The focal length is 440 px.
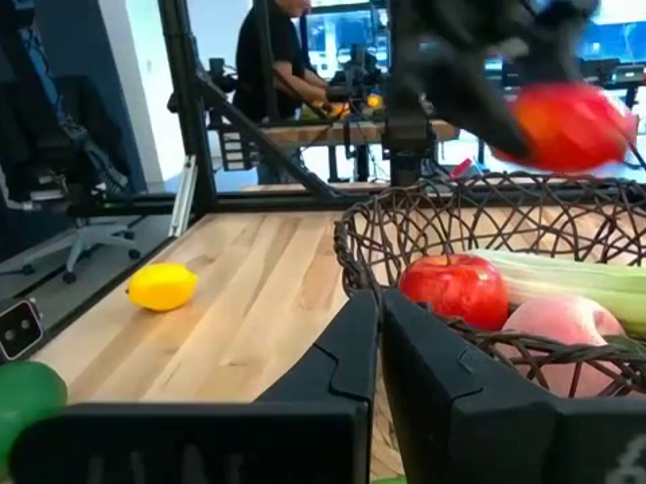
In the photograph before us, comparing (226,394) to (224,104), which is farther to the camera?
(224,104)

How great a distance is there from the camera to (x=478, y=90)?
0.917 ft

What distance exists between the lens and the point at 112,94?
3.752 meters

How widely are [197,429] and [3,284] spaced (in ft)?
10.808

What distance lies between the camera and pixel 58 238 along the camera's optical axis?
330.0 centimetres

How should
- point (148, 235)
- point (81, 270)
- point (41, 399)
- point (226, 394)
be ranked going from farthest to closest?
1. point (148, 235)
2. point (81, 270)
3. point (226, 394)
4. point (41, 399)

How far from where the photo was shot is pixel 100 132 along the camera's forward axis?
2.665m

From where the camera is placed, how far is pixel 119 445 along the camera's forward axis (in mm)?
35

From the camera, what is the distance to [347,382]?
0.062 meters

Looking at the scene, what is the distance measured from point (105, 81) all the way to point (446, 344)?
167.81 inches

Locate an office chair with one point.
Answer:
(43,190)

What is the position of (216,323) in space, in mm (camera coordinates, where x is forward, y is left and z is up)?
(454, 109, -83)

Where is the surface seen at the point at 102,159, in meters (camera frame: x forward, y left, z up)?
(0.859, 0.420, 0.159)

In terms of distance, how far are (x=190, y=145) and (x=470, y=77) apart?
1.907ft

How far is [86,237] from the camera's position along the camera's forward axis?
10.212 ft

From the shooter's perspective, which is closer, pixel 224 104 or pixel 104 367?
pixel 104 367

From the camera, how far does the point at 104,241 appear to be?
3137mm

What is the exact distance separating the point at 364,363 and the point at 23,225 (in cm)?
366.3
